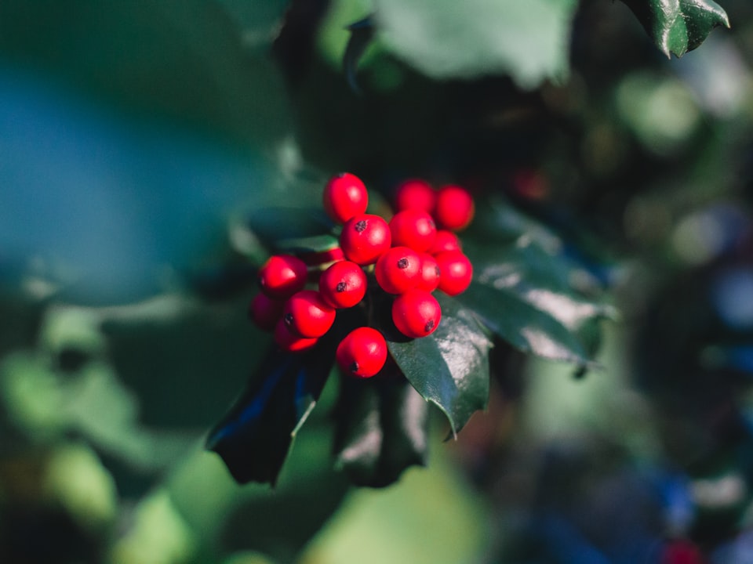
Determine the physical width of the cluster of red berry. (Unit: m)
about 0.040 metres
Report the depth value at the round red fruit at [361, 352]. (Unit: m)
about 0.140 metres
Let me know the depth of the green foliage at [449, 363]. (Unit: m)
about 0.146 metres
